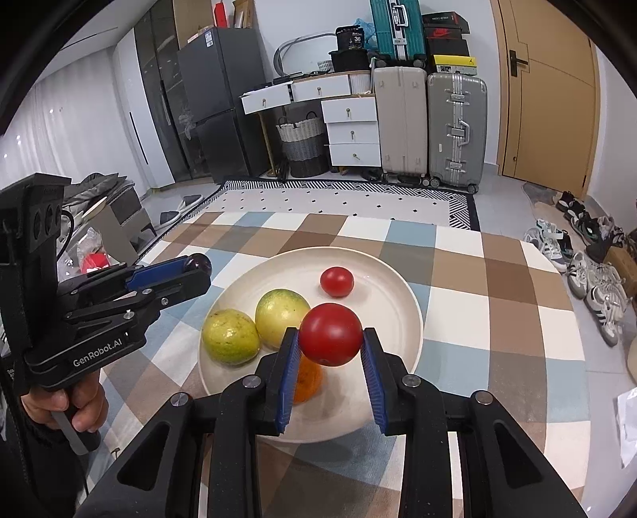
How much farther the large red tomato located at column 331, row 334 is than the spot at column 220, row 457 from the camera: 63 millimeters.
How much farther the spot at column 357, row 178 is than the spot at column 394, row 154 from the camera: 221 millimeters.
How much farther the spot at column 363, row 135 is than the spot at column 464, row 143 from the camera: 265 millimeters.
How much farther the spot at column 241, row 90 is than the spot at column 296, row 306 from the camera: 1220 millimeters.
